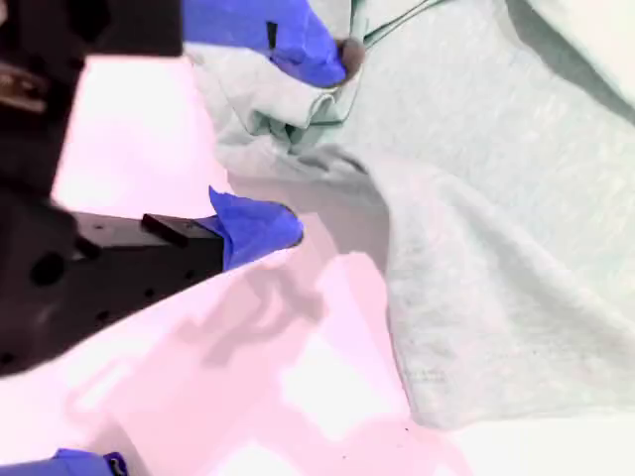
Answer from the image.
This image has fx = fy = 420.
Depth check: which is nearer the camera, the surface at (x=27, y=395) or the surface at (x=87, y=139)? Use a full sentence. Between the surface at (x=27, y=395) and the surface at (x=87, y=139), the lens is nearest to the surface at (x=27, y=395).
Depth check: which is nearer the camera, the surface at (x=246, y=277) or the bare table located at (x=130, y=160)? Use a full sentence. Between the surface at (x=246, y=277) and the bare table located at (x=130, y=160), the lens is nearest to the surface at (x=246, y=277).
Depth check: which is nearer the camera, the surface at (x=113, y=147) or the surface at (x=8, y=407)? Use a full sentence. Between the surface at (x=113, y=147) and the surface at (x=8, y=407), the lens is nearest to the surface at (x=8, y=407).
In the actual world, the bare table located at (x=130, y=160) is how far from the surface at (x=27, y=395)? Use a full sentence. The bare table located at (x=130, y=160) and the surface at (x=27, y=395) are 13.1 cm apart.
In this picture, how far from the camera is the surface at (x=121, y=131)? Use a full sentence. The camera depth at the surface at (x=121, y=131) is 24.4 cm.
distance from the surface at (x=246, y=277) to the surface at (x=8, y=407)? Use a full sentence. A straight line from the surface at (x=246, y=277) to the surface at (x=8, y=407) would be 12.2 cm long.
